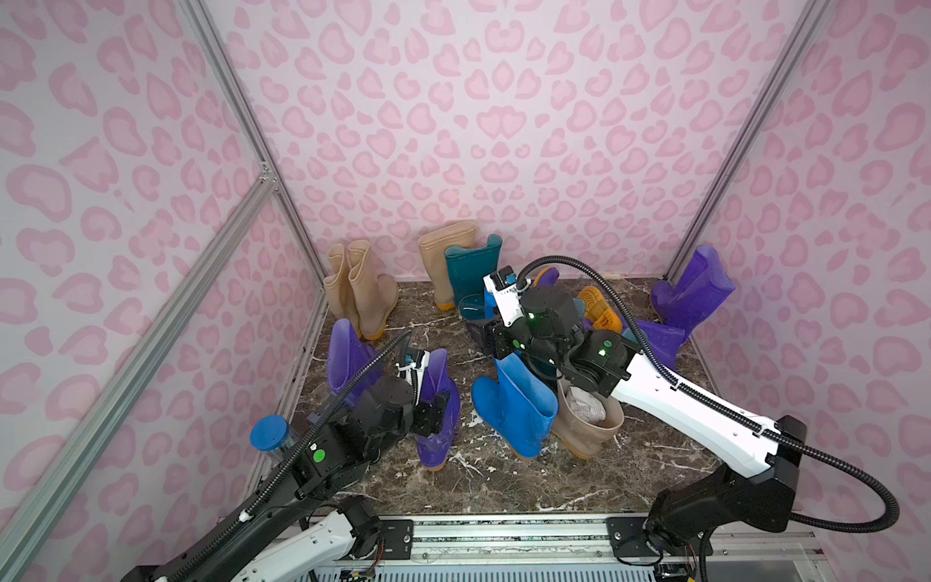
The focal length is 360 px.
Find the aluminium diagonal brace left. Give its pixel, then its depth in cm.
(207, 263), 72.3 cm
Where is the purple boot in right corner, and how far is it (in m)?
(681, 303), 1.003 m
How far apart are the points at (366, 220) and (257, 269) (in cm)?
32.6
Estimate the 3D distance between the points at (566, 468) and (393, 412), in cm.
53.0
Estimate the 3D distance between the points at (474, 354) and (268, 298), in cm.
58.2
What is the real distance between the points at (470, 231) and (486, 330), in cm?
45.6
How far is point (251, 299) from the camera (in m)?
0.91
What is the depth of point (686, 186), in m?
1.02
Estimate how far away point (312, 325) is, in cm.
118.2
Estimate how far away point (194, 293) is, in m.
0.68
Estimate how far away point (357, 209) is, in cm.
106.6
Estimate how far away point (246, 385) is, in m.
0.89
